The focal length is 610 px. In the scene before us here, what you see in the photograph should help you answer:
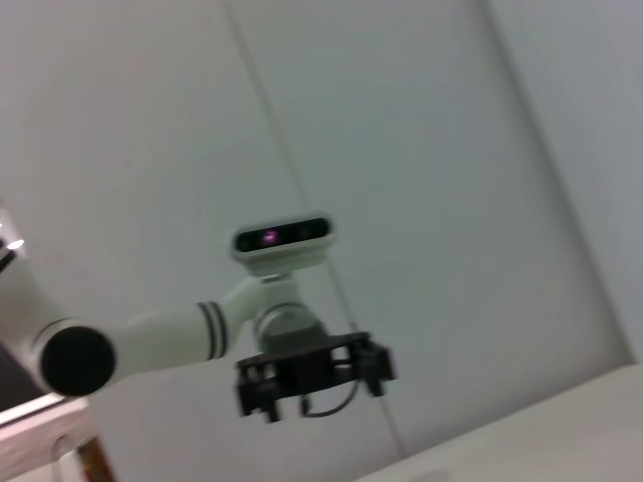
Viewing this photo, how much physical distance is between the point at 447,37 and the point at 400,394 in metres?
0.533

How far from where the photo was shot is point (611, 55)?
68.6 cm

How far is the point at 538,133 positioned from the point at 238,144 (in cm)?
43.2

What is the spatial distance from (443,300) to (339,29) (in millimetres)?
427

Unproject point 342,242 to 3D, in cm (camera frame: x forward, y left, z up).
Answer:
(88.9, -2.0, 0.0)

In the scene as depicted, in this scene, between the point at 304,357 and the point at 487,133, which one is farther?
the point at 487,133

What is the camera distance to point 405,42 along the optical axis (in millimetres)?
907

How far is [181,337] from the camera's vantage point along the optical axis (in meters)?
0.545

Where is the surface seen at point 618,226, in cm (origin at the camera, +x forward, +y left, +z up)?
(81.1, -38.3, 2.2)

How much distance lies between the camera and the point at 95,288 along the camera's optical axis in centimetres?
83.9

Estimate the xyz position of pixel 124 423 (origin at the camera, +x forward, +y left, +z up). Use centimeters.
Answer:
(83.1, 27.6, -24.5)

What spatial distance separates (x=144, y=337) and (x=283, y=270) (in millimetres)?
142

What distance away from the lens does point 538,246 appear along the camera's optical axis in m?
0.922

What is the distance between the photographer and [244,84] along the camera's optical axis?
2.861ft

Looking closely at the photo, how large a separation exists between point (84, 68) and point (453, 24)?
21.00 inches

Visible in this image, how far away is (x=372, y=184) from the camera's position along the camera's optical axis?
898mm

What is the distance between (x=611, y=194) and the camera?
79.6 cm

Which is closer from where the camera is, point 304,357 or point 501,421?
point 304,357

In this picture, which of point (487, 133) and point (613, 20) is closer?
point (613, 20)

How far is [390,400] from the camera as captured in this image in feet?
2.901

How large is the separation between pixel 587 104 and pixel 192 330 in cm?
55.0
